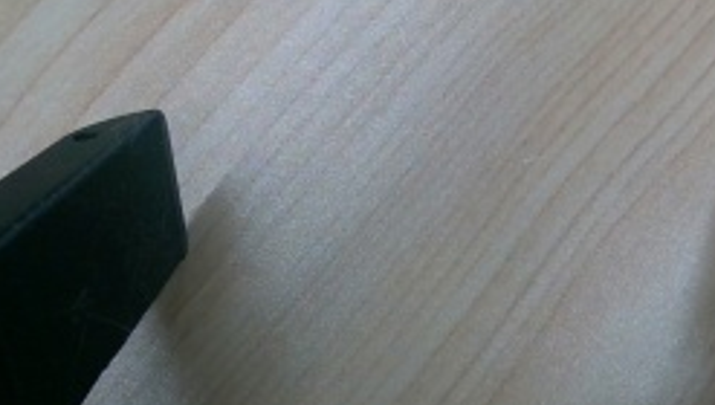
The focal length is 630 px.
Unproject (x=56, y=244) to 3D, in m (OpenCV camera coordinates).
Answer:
(-0.029, 0.004, 0.066)

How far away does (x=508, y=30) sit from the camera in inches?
4.14

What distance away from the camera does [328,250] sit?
3.85 inches

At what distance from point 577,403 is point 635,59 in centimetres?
5.7

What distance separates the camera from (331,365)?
93 millimetres

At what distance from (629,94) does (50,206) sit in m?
0.08

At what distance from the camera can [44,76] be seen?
0.371 feet

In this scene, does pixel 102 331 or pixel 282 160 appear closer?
pixel 102 331

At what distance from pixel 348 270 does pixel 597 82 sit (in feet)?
0.17

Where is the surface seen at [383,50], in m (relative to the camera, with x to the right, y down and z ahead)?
(0.005, -0.026, 0.107)

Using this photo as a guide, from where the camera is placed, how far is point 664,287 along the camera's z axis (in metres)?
0.09

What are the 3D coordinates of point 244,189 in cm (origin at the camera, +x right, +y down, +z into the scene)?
(-1.7, -0.2, 10.3)

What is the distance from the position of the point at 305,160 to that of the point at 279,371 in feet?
0.10

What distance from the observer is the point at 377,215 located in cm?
9.8

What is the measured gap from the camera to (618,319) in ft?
0.29

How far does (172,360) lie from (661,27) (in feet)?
0.31

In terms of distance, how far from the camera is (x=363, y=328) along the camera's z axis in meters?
0.09

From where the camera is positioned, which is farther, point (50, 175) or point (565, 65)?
point (565, 65)

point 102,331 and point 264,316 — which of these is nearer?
point 102,331

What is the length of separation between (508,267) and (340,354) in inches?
1.08

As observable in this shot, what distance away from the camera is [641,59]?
10.0 centimetres
